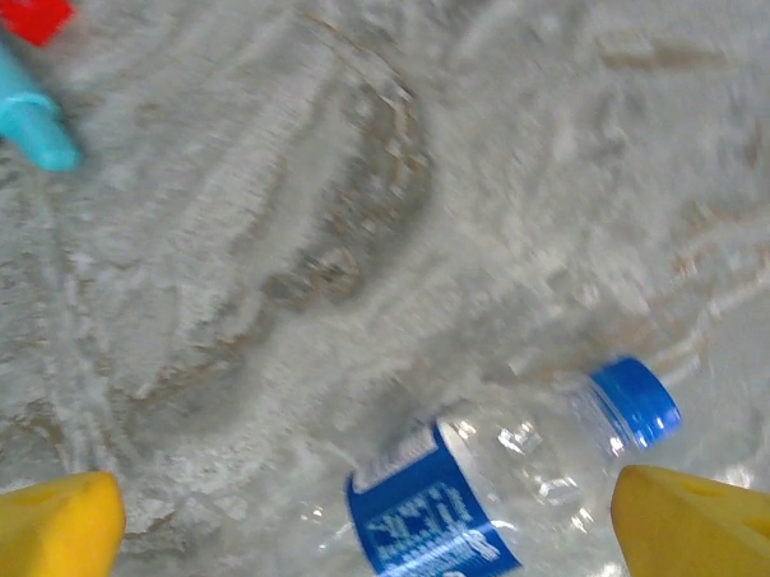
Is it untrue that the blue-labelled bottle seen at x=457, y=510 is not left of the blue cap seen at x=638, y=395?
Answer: Yes
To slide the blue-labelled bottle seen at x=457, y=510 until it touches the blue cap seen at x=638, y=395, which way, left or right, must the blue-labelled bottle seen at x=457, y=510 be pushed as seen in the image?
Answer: Right
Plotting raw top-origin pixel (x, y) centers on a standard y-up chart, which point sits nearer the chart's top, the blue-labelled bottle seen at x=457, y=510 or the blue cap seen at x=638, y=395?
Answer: The blue-labelled bottle
